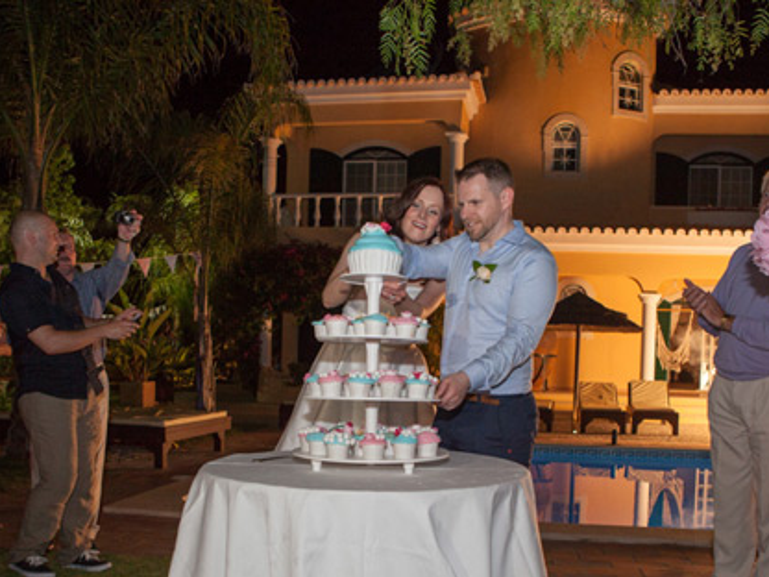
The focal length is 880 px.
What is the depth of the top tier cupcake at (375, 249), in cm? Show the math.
Opposite edges: (347, 252), (402, 252)
Actual span ≈ 20.3 cm
Span in pixels = 402 − 347 = 55 px
Depth = focal length × actual span / span in pixels = 880 × 20.3 / 55 = 324.8 cm
